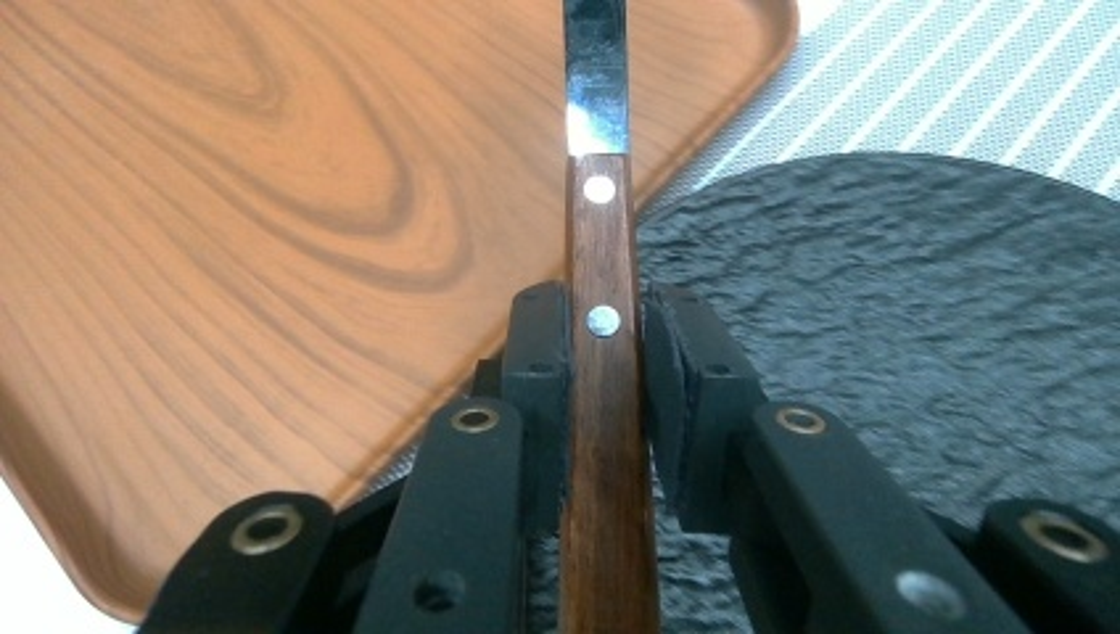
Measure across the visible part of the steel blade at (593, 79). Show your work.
Physical span ≈ 1.2 cm
Edges: (566, 79), (627, 79)
Apparent span = 627 - 566 = 61 px
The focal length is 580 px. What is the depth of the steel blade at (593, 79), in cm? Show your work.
Depth = focal length * physical span / apparent span = 580 * 1.2 / 61 = 11.4 cm
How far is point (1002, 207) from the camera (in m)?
0.148
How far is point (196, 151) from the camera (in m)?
0.188
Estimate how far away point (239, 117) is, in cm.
19.2
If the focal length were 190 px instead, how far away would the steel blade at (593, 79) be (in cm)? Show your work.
Depth = focal length * physical span / apparent span = 190 * 1.2 / 61 = 3.7 cm
